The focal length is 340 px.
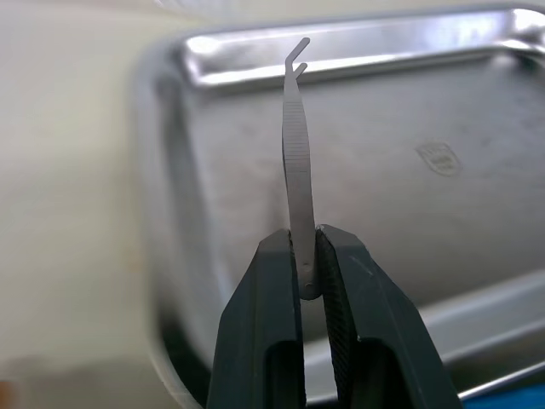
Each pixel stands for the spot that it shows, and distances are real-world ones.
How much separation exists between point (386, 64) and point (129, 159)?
0.618 feet

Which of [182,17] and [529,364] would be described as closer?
[529,364]

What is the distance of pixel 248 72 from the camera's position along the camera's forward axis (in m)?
0.22

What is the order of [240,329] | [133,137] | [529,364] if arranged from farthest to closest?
[133,137] > [529,364] > [240,329]

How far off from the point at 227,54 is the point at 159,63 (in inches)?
2.02

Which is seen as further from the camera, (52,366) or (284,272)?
(52,366)

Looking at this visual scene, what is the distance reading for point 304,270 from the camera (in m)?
0.09

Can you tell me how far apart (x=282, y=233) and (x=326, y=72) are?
17.8cm

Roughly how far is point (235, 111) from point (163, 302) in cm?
12.7

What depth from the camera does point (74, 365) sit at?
0.391 feet

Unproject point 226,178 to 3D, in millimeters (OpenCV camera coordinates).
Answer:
(-25, -13, 176)

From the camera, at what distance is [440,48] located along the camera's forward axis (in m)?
0.25

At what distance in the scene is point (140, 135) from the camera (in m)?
0.19

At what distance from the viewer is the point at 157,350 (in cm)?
12.0

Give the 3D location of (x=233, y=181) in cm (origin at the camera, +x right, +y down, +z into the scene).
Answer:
(-2.1, -1.1, 17.6)

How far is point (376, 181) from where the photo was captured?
0.18 meters

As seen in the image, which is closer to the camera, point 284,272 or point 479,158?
point 284,272

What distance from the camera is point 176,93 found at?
200mm

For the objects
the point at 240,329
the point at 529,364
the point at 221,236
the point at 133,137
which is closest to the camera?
the point at 240,329

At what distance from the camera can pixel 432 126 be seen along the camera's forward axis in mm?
213

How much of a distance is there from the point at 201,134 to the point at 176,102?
0.03 m

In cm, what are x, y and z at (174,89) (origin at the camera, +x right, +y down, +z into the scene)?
(-5.9, -6.9, 20.2)

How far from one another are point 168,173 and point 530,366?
167 millimetres
